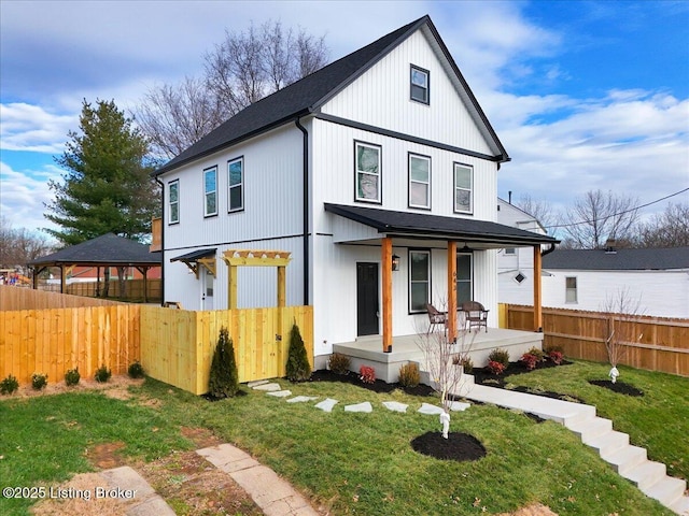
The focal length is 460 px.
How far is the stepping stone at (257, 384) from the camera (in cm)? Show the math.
Edges: (247, 385), (269, 382)
Real span ~ 41.1 cm
Span in the image = sqrt((269 - 247)**2 + (385 - 382)**2) = 22 px
Depth = focal length * real span / span in the image = 460 * 41.1 / 22 = 859.4 cm
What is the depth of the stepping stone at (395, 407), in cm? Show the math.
Edges: (382, 404), (407, 408)
Real span ~ 38.3 cm
Span in the image = sqrt((407 - 382)**2 + (408 - 404)**2) = 25 px
Depth = focal length * real span / span in the image = 460 * 38.3 / 25 = 704.7 cm
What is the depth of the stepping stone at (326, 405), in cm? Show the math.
Edges: (315, 405), (335, 405)
Real span ~ 31.9 cm
Span in the image = 335 - 315 = 20 px
Depth = focal length * real span / span in the image = 460 * 31.9 / 20 = 733.7 cm
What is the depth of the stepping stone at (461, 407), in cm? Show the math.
Edges: (450, 406), (470, 406)
Real span ~ 32.3 cm
Span in the image = 470 - 450 = 20 px
Depth = focal length * real span / span in the image = 460 * 32.3 / 20 = 742.9 cm
